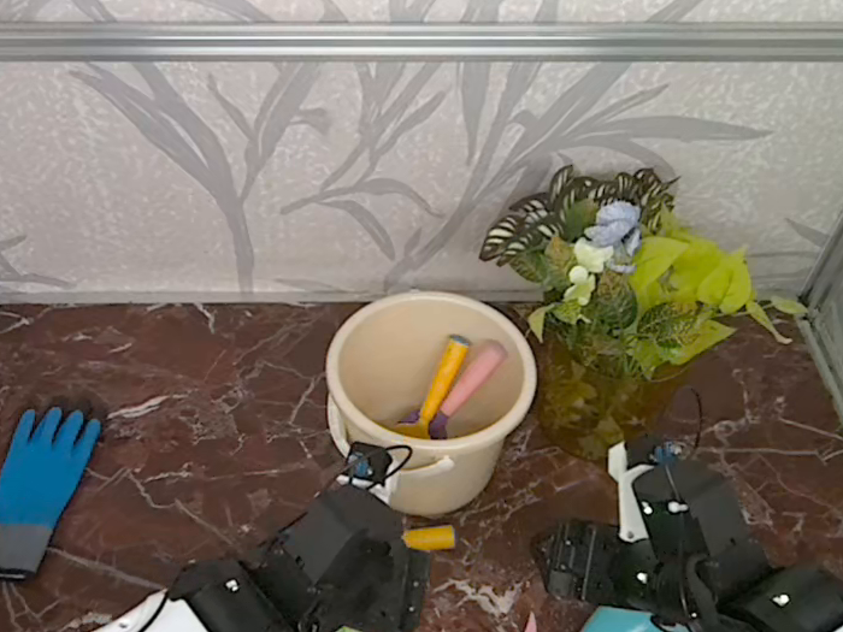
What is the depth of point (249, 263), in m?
1.237
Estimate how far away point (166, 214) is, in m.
1.171
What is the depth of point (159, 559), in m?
0.981
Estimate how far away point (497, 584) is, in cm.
96.0
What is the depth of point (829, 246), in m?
1.199
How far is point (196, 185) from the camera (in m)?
1.138
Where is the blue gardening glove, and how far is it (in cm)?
(41, 467), 104.5 cm
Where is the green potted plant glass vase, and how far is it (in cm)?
(629, 295), 93.8 cm
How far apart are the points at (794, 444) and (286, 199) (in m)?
0.704
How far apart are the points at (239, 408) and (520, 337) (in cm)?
37.5
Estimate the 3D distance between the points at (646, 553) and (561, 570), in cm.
7.0
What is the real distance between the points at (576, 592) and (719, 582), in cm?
14.0
